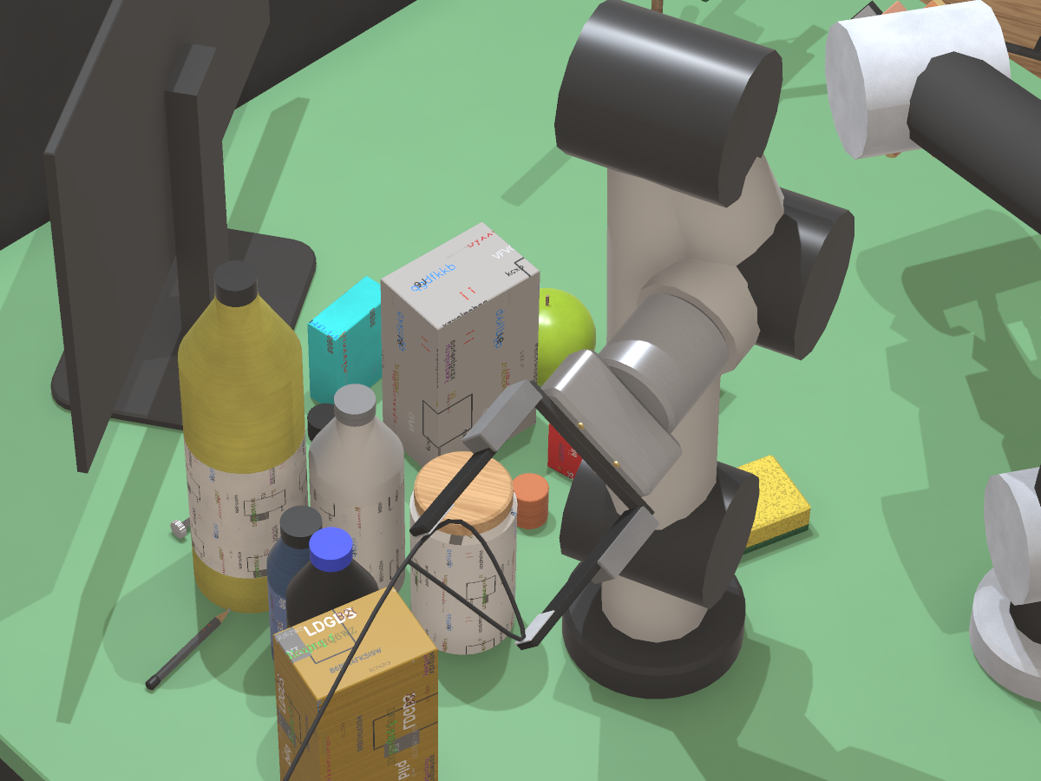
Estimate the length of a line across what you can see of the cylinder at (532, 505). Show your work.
Real span: about 4.2 cm
Endpoints: (529, 473), (535, 528)
Span in pixels = sqrt((535 - 529)^2 + (528 - 473)^2) = 55 px
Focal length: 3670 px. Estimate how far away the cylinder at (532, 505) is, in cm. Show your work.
Distance from the camera = focal length * real span / span in pixels = 3670 * 4.2 / 55 = 280.3 cm
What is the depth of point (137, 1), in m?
2.61
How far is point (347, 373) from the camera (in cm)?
285.8
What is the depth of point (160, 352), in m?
2.91
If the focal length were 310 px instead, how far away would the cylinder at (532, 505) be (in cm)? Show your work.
Distance from the camera = focal length * real span / span in pixels = 310 * 4.2 / 55 = 23.7 cm
